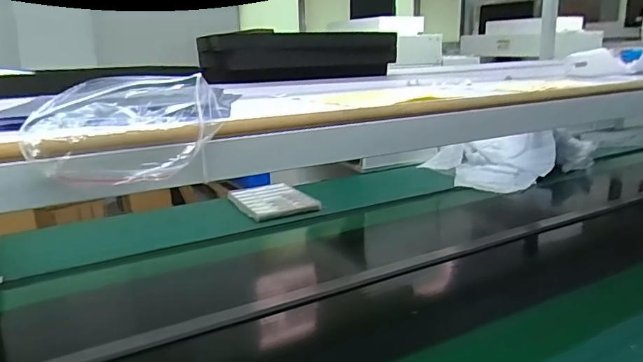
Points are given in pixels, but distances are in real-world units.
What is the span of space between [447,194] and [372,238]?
0.445m

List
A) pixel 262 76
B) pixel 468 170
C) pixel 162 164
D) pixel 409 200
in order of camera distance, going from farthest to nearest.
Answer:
pixel 409 200 → pixel 468 170 → pixel 262 76 → pixel 162 164

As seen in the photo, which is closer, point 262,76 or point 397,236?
point 262,76

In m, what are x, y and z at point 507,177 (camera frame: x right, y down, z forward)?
(0.738, -0.013, 1.917)

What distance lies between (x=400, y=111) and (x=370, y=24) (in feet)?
5.603

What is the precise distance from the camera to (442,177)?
2011 mm

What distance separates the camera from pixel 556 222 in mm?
2126

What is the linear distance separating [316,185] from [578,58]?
4.558ft

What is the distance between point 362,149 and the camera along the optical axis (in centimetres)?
59.6

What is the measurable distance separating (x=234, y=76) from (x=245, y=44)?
0.079m

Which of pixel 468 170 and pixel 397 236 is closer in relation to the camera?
pixel 468 170

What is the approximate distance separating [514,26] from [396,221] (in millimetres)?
1250

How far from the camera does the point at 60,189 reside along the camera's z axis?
1.348 feet

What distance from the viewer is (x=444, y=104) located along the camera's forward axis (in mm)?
594

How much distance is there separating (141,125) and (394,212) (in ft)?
6.245

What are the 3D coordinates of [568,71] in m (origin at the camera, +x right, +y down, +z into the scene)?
(0.493, -0.218, 0.964)

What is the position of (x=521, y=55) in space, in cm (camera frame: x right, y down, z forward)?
(100.0, -62.9, 241.4)

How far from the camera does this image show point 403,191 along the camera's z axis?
6.982 ft

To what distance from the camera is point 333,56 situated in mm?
1129

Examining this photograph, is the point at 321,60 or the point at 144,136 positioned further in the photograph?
the point at 321,60

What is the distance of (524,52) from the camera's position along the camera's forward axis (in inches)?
93.25

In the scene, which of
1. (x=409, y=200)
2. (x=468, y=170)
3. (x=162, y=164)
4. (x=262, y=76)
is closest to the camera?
(x=162, y=164)

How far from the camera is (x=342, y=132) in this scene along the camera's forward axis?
59.2 centimetres
